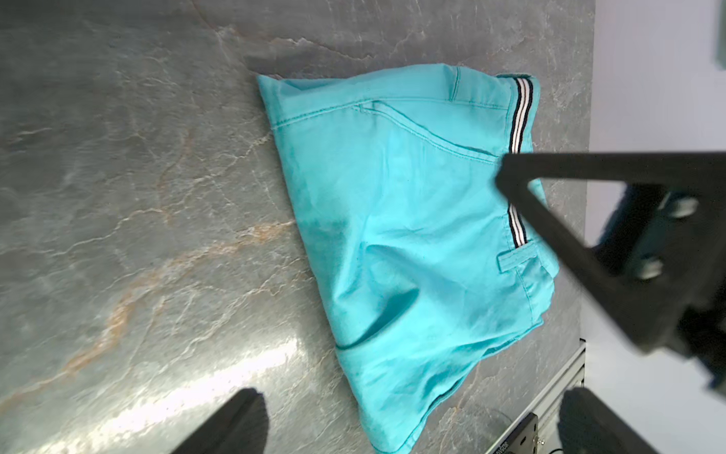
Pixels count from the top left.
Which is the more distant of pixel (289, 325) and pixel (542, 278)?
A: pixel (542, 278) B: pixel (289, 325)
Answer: A: pixel (542, 278)
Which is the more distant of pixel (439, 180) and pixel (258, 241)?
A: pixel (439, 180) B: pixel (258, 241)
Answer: A: pixel (439, 180)
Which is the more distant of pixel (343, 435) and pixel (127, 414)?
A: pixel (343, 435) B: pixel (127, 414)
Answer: A: pixel (343, 435)
